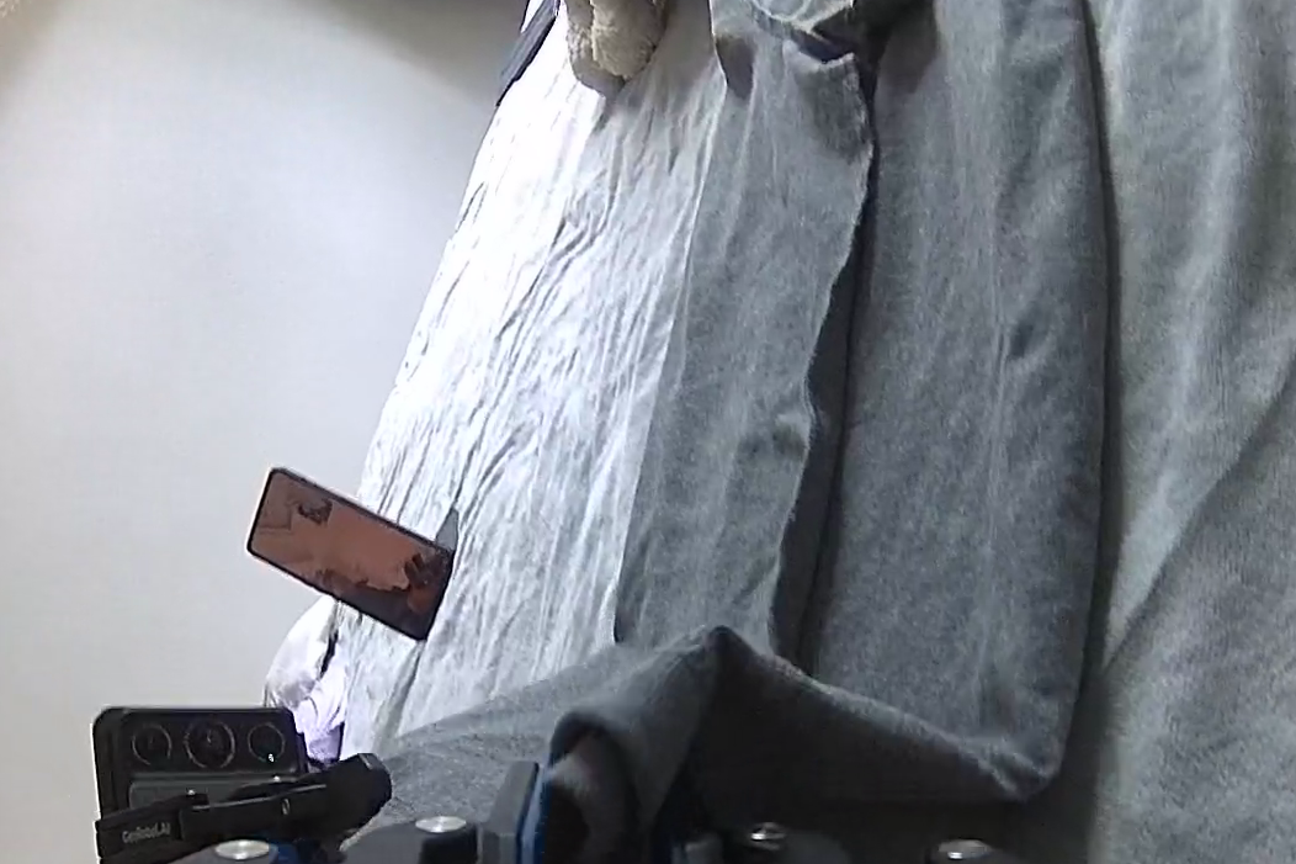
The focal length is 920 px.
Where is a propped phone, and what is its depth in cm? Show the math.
Pixel: (313, 534)
Opposite edges: (329, 595), (369, 511)
Apparent size = √((369 − 329)² + (595 − 511)²) = 93 px
Actual size ≈ 7.1 cm
Distance from the camera = focal length × actual size ÷ apparent size = 920 × 7.1 ÷ 93 = 70.2 cm
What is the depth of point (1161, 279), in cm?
14.9
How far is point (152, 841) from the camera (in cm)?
25.7
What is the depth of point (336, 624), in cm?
111.2
